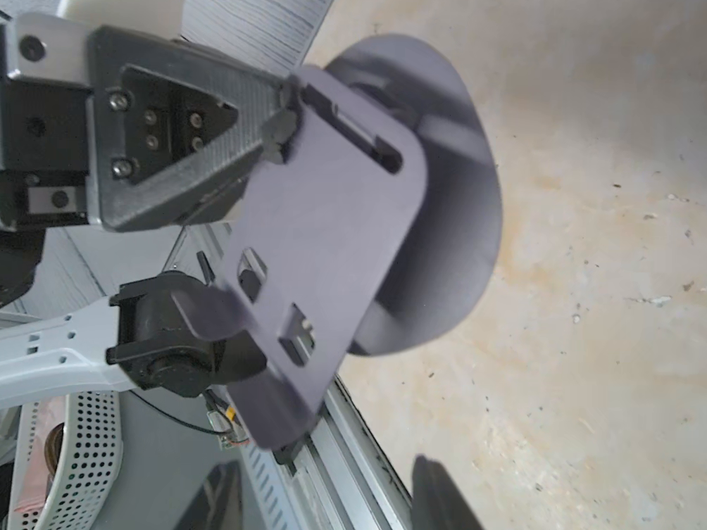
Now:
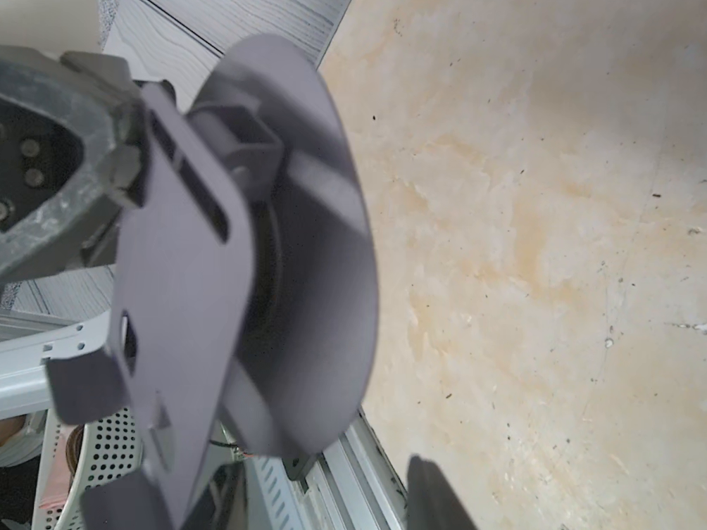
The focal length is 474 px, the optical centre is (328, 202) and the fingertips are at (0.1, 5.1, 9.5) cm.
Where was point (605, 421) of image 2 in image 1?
[572, 388]
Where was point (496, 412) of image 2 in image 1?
[475, 386]
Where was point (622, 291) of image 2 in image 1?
[587, 272]
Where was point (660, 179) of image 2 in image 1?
[620, 171]
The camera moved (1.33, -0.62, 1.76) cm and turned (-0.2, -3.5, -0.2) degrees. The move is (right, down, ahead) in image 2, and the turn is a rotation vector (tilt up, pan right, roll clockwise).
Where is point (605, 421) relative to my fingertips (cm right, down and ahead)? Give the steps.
Same point in image 1: (572, 388)
Lens distortion: small
Without the rotation = (572, 388) rotated by (0.2, 3.5, 0.2) degrees = (609, 393)
Shift in y = 393 − 421 = -28 px
Pixels from centre = 393 − 202 = 191 px
Depth = (focal length × move down − pixels from centre × move ahead) ÷ shift = (474 × (-0.62) − 191 × 1.76) ÷ (-28) = (-293.88 − 336.16) ÷ (-28) = -630.04 ÷ (-28) = 22.5 cm
Right of the camera ≈ 13.1 cm
Down from the camera ≈ 9.6 cm
Offset = (right, down, depth) − fingertips = (13.1, 9.6, 22.5) − (0.1, 5.1, 9.5) = (13.0, 4.5, 13.0) cm
Between the fingers? no
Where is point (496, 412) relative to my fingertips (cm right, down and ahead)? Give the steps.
Same point in image 1: (475, 386)
Lens distortion: small
Without the rotation = (475, 386) rotated by (0.2, 3.5, 0.2) degrees = (507, 389)
Shift in y = 389 − 412 = -23 px
Pixels from centre = 389 − 202 = 187 px
Depth = (focal length × move down − pixels from centre × move ahead) ÷ shift = (474 × (-0.62) − 187 × 1.76) ÷ (-23) = (-293.88 − 329.12) ÷ (-23) = -623 ÷ (-23) = 27.1 cm
Right of the camera ≈ 9.6 cm
Down from the camera ≈ 11.1 cm
Offset = (right, down, depth) − fingertips = (9.6, 11.1, 27.1) − (0.1, 5.1, 9.5) = (9.5, 6.0, 17.6) cm
Between the fingers? no
